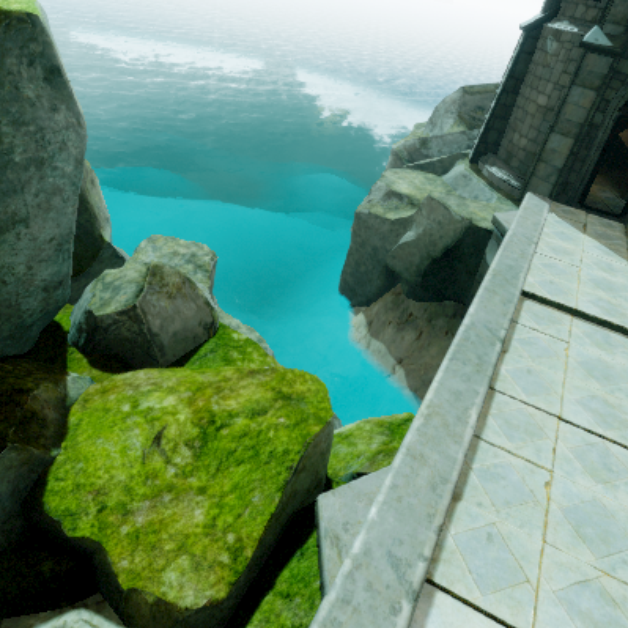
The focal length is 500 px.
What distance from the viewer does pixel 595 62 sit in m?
12.0

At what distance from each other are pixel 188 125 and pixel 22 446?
6455cm

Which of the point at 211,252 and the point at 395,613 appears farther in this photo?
the point at 211,252

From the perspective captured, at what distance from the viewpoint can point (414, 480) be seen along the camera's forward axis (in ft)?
17.1

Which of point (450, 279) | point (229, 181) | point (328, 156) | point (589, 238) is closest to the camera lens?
point (589, 238)

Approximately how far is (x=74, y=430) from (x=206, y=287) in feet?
11.3

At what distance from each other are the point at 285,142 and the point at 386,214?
48701mm

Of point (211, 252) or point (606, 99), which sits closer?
point (211, 252)

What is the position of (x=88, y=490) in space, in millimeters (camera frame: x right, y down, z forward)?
(-2167, 1693, 5028)

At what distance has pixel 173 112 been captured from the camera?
65338mm

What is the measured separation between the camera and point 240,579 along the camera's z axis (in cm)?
493

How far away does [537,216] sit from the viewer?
12192 mm

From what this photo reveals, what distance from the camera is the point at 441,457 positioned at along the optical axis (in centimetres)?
551

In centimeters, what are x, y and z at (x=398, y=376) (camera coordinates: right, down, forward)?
(244, 176, 1432)

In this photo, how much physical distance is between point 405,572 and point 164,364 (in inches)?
178

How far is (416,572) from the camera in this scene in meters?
4.42

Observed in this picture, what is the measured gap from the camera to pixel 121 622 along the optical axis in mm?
4618

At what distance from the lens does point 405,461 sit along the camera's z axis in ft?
17.7

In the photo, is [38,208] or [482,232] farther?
[482,232]

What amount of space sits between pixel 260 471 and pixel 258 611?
4.19ft

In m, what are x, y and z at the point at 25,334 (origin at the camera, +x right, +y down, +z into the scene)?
(-3.89, 0.26, 7.00)

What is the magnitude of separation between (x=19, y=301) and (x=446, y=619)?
606 cm

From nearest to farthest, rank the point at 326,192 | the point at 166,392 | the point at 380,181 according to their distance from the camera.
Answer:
1. the point at 166,392
2. the point at 380,181
3. the point at 326,192
